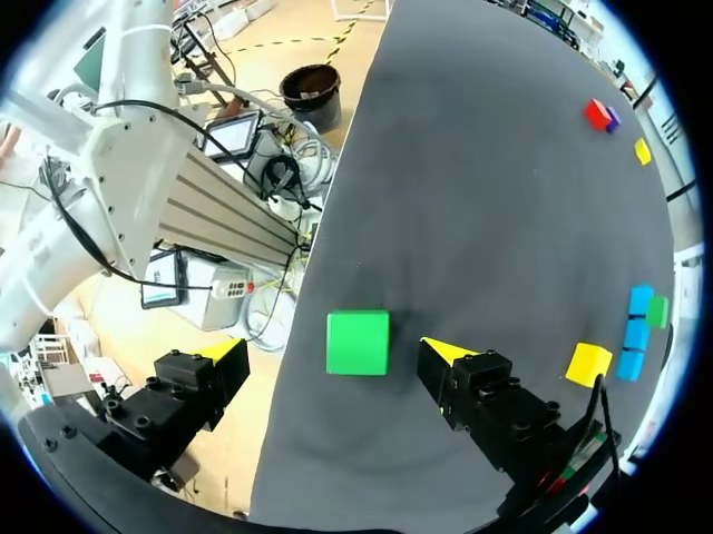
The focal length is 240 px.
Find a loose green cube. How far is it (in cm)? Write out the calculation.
Position in the image: (357, 342)
Opposite edges: (326, 342), (389, 342)
Apparent size = 389 - 326 = 63 px
Real size ≈ 2.9 cm
Depth = focal length × real size / apparent size = 240 × 2.9 / 63 = 11.0 cm
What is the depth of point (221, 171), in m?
0.38
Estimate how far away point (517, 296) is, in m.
0.12
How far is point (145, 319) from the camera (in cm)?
104.3
